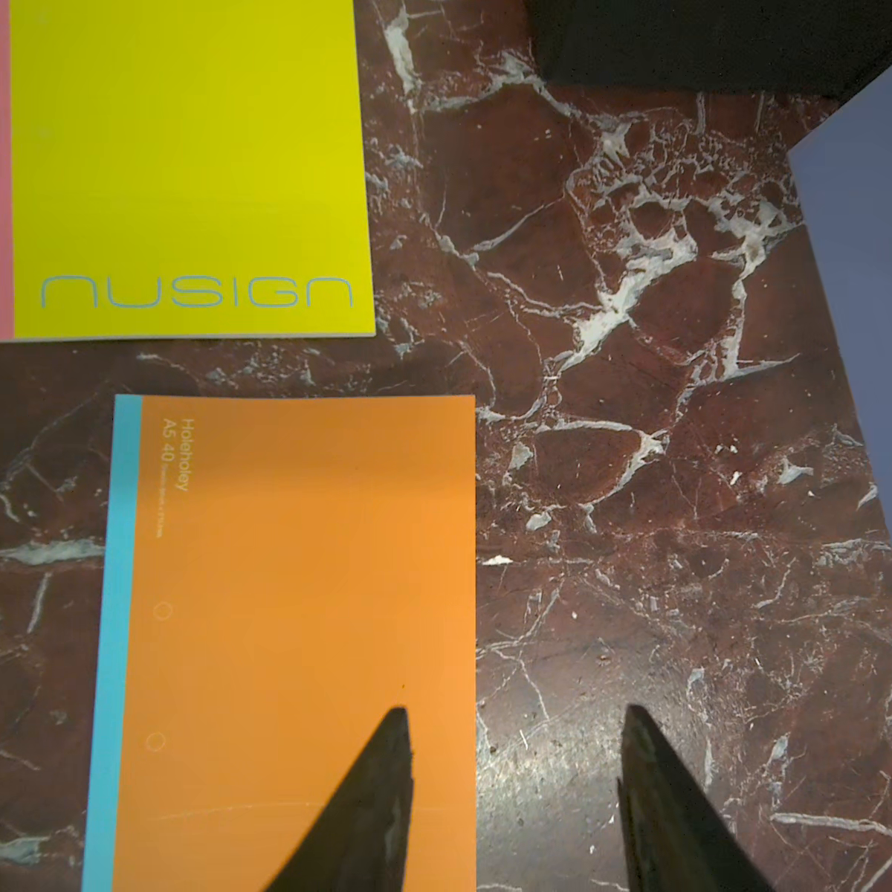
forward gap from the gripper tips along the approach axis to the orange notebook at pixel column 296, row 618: 3.7 inches
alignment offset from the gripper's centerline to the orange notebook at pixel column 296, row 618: Left: 3.5 inches / down: 2.6 inches
